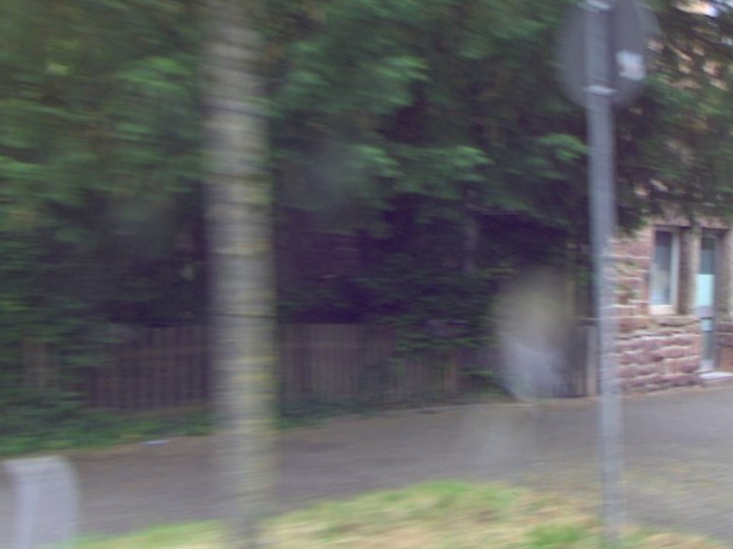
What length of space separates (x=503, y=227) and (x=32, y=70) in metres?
5.86

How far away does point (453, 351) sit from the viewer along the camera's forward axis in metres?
9.70

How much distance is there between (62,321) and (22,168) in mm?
1222

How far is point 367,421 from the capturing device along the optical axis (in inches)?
333

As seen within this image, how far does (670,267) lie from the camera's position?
13063mm

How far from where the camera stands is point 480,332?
9.73 metres

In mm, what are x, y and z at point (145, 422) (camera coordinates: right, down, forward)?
(-1679, 1094, 7361)

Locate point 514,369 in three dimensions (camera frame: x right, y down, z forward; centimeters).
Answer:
(162, 99, 1028)

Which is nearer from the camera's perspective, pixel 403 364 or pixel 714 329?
pixel 403 364

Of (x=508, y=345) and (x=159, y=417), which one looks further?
(x=508, y=345)

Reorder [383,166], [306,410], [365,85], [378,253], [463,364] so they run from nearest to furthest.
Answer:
1. [365,85]
2. [383,166]
3. [306,410]
4. [378,253]
5. [463,364]

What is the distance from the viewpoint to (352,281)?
891cm

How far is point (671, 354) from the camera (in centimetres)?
1245

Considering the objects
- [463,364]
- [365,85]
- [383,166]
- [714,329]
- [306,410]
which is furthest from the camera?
[714,329]

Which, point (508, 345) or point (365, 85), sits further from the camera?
point (508, 345)

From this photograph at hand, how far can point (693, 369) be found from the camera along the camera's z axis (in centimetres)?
1279

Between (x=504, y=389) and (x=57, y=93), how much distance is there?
215 inches

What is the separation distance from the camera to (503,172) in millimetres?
7133

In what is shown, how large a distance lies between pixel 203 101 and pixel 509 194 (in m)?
2.32

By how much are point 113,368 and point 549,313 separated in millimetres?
5453

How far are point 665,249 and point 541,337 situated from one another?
279cm

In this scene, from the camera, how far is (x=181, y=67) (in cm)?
653

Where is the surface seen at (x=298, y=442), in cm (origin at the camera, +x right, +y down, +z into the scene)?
(-52, 127, 746)
